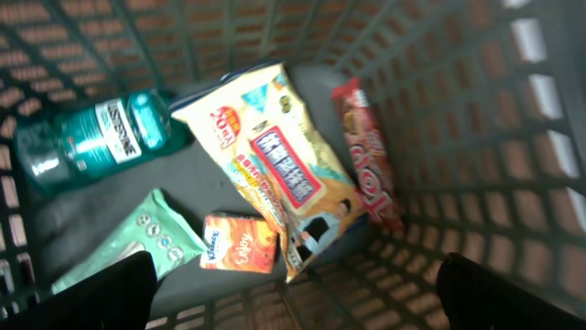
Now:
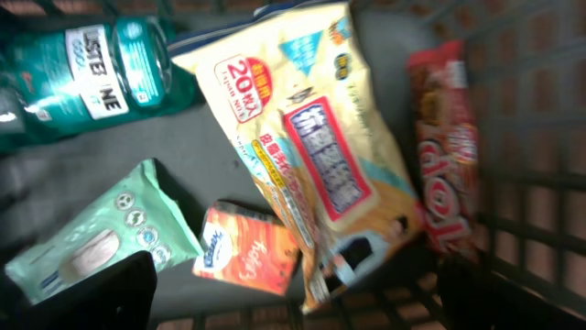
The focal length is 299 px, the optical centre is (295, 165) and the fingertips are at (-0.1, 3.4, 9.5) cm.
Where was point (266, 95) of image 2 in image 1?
[237, 129]
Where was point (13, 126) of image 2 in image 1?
[62, 175]
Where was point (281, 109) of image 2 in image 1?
[248, 137]
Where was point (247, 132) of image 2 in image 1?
[228, 154]
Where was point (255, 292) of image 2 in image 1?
[248, 275]
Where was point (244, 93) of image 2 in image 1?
[222, 129]
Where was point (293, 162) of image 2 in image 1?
[262, 170]
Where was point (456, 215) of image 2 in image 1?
[380, 191]
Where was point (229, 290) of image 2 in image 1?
[229, 277]
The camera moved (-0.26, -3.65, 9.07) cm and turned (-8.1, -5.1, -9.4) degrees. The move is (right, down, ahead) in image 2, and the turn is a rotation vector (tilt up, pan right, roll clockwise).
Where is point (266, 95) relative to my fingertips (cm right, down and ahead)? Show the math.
Same point in image 1: (237, 129)
Lens distortion: small
Without the rotation = (237, 129) rotated by (8.1, 5.1, 9.4) degrees = (273, 79)
Shift in y = 79 − 95 = -16 px
Pixels from centre = 79 − 165 = -86 px
Depth = (focal length × move down − pixels from centre × move ahead) ÷ shift = (299 × (-3.65) − (-86) × 9.07) ÷ (-16) = (-1091.35 − (-780.02)) ÷ (-16) = -311.33 ÷ (-16) = 19.5 cm
Right of the camera = (x − centre x) × depth ÷ focal length = (266 − 295) × 19.5 ÷ 299 = -1.9 cm
Down from the camera = (y − centre y) × depth ÷ focal length = (95 − 165) × 19.5 ÷ 299 = -4.6 cm
Offset = (right, down, depth) − fingertips = (-1.9, -4.6, 19.5) − (-0.1, 3.4, 9.5) = (-1.8, -8.0, 10.0) cm
Between the fingers? no
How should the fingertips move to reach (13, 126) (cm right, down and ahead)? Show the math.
Same point in image 1: (62, 175)
Lens distortion: small
Without the rotation = (62, 175) rotated by (8.1, 5.1, 9.4) degrees = (104, 99)
Shift in x = 104 − 13 = 91 px
Pixels from centre = 104 − 295 = -191 px
Depth = (focal length × move right − pixels from centre × move ahead) ÷ shift = (299 × (-0.26) − (-191) × 9.07) ÷ 91 = (-77.74 − (-1732.37)) ÷ 91 = 1654.63 ÷ 91 = 18.2 cm
Right of the camera ≈ -17.5 cm
Down from the camera ≈ -2.4 cm
Offset = (right, down, depth) − fingertips = (-17.5, -2.4, 18.2) − (-0.1, 3.4, 9.5) = (-17.4, -5.8, 8.7) cm
Between the fingers? no
